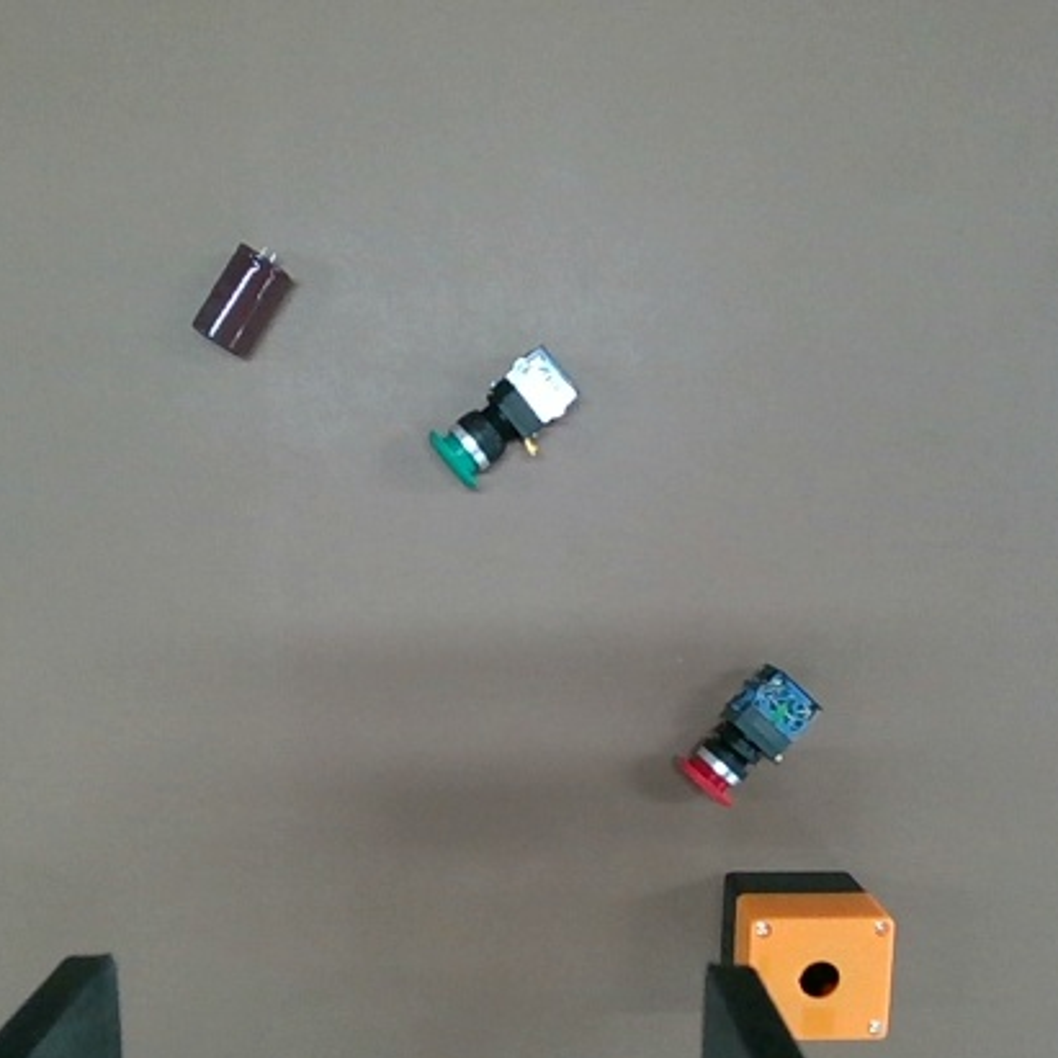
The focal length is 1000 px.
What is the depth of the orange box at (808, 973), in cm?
53.9
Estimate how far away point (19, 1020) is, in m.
0.130
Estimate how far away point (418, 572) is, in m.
0.561
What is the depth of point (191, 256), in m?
0.535
